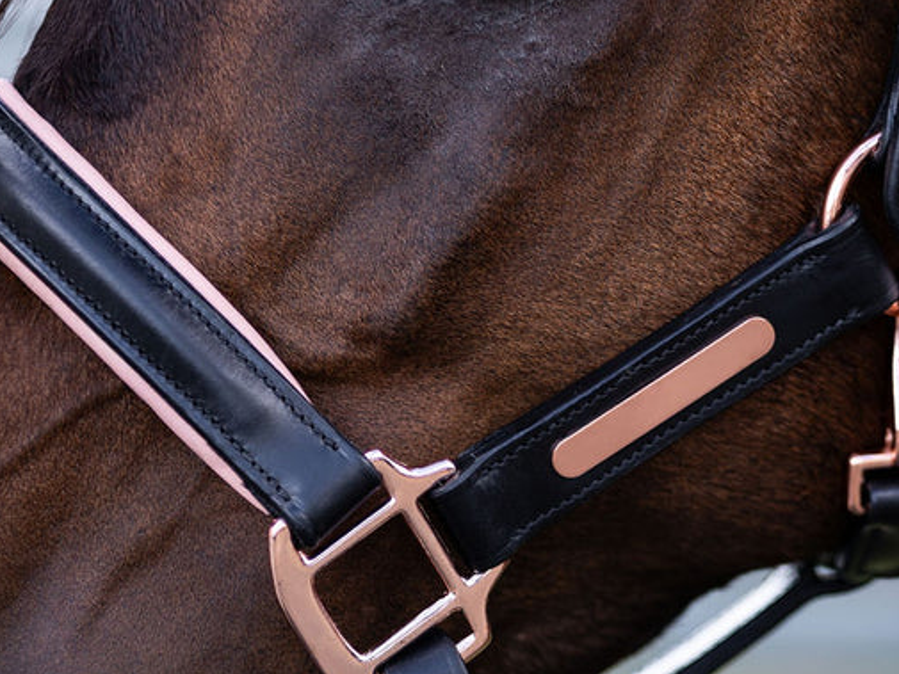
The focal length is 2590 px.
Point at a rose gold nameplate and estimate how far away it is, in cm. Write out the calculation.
Location: (663, 397)
Endpoints: (556, 470), (771, 326)
Apparent span = √((771 - 556)² + (470 - 326)²) = 259 px
True span ≈ 6.7 cm
Distance = focal length × true span / apparent span = 2590 × 6.7 / 259 = 67.0 cm
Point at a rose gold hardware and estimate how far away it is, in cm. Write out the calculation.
Location: (326, 628)
Endpoints: (312, 655), (454, 470)
Apparent span = √((454 - 312)² + (655 - 470)²) = 233 px
True span ≈ 5.9 cm
Distance = focal length × true span / apparent span = 2590 × 5.9 / 233 = 65.6 cm
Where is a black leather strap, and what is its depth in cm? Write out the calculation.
Location: (768, 292)
Endpoints: (444, 530), (874, 246)
Apparent span = √((874 - 444)² + (530 - 246)²) = 515 px
True span ≈ 13.4 cm
Distance = focal length × true span / apparent span = 2590 × 13.4 / 515 = 67.4 cm
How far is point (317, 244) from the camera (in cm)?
65.5
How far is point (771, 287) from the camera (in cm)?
67.6
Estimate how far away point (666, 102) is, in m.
0.666
